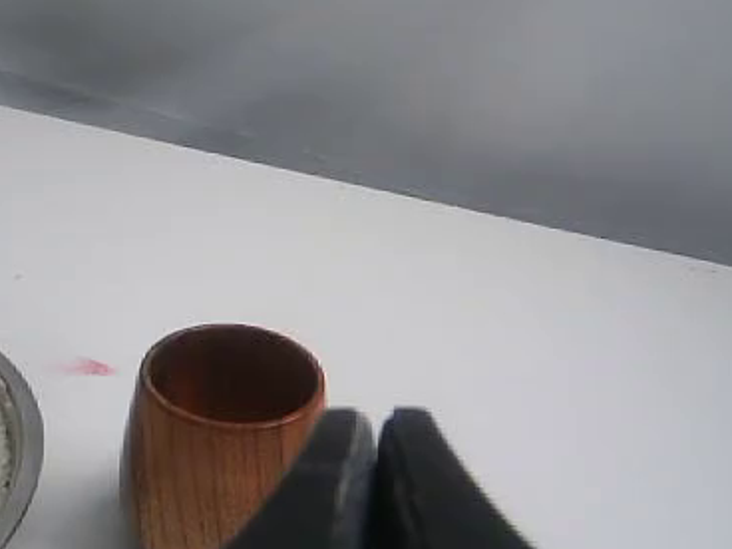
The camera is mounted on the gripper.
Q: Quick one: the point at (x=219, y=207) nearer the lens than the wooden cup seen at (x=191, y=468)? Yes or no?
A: no
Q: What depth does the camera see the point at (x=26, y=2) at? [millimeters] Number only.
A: 860
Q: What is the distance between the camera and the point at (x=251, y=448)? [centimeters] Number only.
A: 32.9
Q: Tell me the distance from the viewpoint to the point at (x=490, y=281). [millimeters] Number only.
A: 630
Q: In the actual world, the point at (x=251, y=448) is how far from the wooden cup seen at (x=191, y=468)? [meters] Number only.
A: 0.021
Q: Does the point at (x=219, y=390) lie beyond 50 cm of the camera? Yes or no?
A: no
